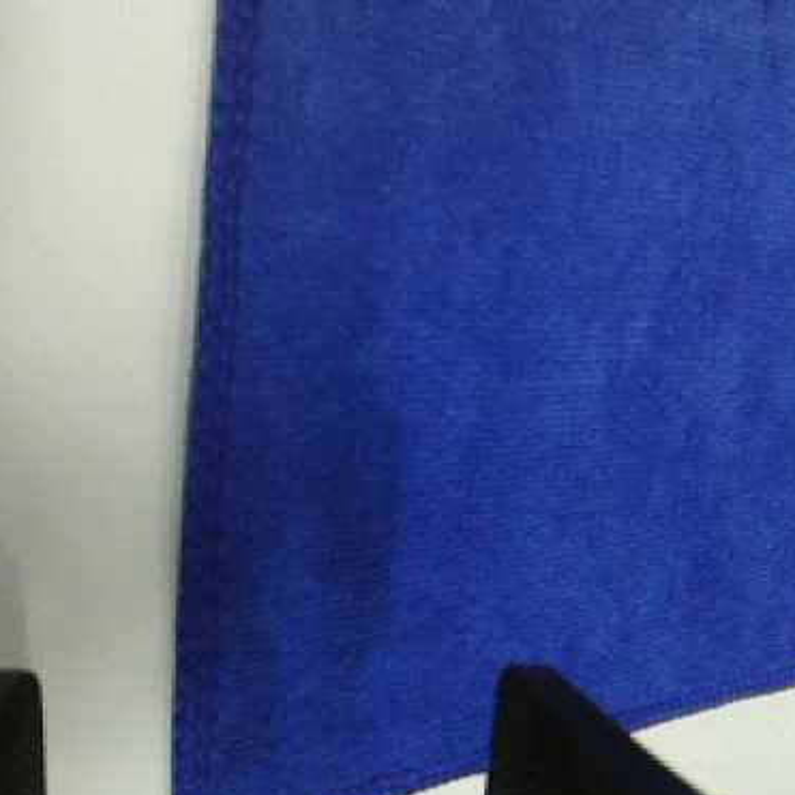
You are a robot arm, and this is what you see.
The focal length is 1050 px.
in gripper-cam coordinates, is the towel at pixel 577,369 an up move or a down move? Up
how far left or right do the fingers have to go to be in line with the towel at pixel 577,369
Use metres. 0.048 m to the right
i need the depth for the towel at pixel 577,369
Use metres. 0.162 m
